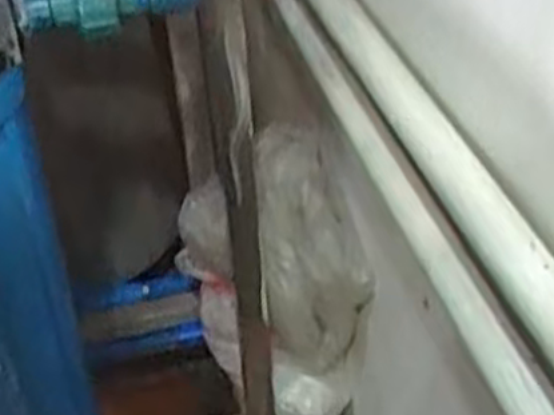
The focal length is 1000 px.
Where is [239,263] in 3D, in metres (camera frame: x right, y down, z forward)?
(-0.038, 0.057, 1.015)

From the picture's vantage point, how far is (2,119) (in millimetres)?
687

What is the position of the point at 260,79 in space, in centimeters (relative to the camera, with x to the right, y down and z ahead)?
(-1.9, -15.6, 121.8)

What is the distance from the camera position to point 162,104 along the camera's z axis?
54.03 inches

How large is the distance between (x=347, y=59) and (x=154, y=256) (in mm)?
741

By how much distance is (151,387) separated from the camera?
1.51m

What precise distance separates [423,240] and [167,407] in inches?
36.36

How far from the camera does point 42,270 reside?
0.80 m

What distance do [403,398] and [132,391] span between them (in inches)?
22.71

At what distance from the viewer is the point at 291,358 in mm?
1166

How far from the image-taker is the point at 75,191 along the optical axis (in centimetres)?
136.9

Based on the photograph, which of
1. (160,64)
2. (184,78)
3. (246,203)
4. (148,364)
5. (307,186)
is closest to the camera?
(246,203)

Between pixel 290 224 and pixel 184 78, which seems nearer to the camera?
pixel 290 224

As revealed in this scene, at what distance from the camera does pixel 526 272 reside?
1.731ft

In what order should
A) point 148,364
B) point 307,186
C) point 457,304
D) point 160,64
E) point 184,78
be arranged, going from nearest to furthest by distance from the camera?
1. point 457,304
2. point 307,186
3. point 184,78
4. point 160,64
5. point 148,364

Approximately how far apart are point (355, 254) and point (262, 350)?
16.6 cm

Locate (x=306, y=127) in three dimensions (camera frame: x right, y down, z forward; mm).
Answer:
(32, -87, 1091)

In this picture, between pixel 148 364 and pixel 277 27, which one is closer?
pixel 277 27

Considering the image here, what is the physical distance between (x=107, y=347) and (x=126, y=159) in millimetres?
267

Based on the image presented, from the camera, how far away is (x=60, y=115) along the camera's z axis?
1288 millimetres

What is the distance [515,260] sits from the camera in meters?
0.54

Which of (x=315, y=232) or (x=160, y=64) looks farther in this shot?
(x=160, y=64)

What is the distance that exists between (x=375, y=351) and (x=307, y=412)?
0.16m
